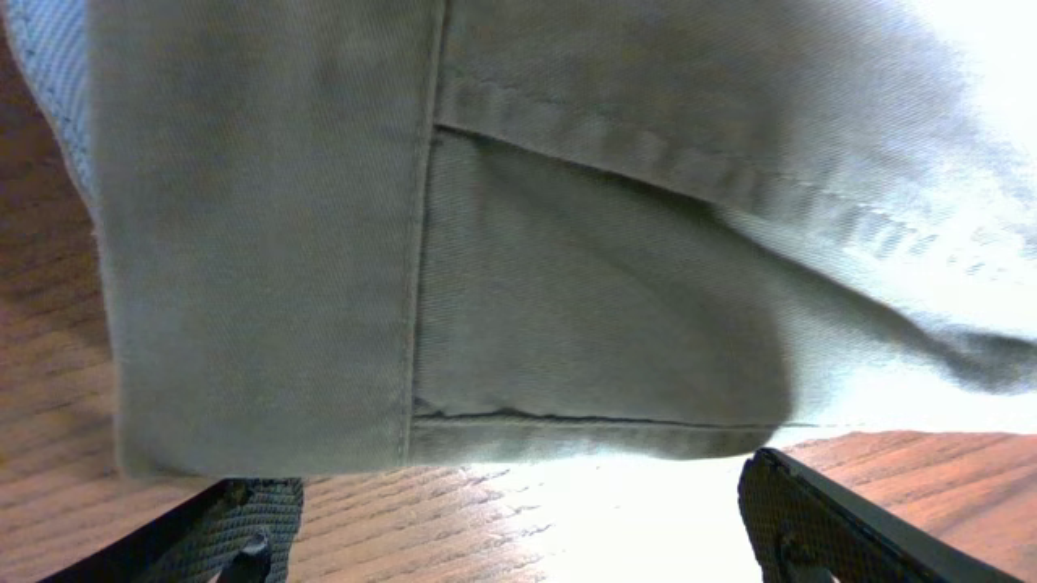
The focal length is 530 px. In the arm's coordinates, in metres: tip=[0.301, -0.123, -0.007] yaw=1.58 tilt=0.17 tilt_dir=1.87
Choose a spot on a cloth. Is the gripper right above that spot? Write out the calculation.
Cloth: pixel (530, 229)
Where the gripper would land: (515, 470)
Gap right in the image ≈ 0.002 m
Gap up in the image ≈ 0.045 m
Image right, in the arm's axes = (cos(yaw), sin(yaw)) = (cos(1.58), sin(1.58)) = (-0.009, 1.000)
Image up, in the arm's axes = (-sin(yaw), cos(yaw)) = (-1.000, -0.009)
Move = gap right × image right + gap up × image up = 0.002 × (-0.009, 1.000) + 0.045 × (-1.000, -0.009) = (-0.045, 0.002) m
Goal = tip + move = (0.301, -0.123) + (-0.045, 0.002) = (0.256, -0.121) m
Length of the move = √((-0.045)² + 0.002²) = 0.045 m
Lined up (within 0.02 m)? 0.045 ≥ 0.02, so no
